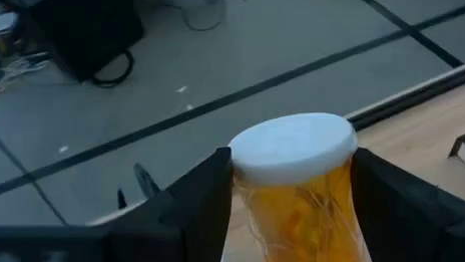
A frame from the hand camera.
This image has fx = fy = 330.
The white cap relative to the end effector axis, up/down, as seen from the wrist camera in meters? -> 0.009 m up.
